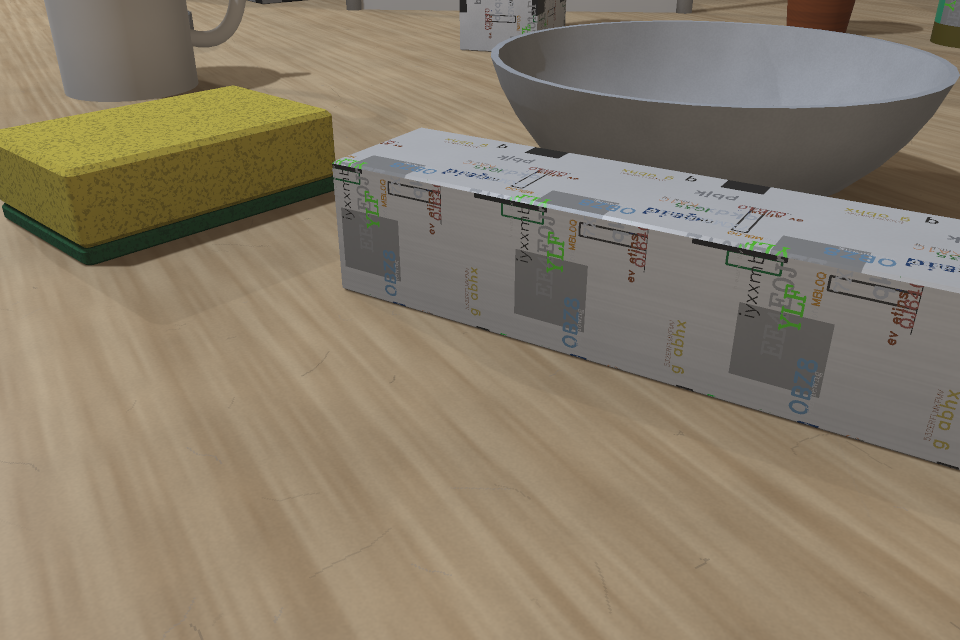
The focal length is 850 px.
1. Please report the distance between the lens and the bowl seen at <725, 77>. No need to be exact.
about 16 inches
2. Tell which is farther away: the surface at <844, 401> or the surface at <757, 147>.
the surface at <757, 147>
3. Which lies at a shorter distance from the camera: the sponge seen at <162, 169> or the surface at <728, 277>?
the surface at <728, 277>
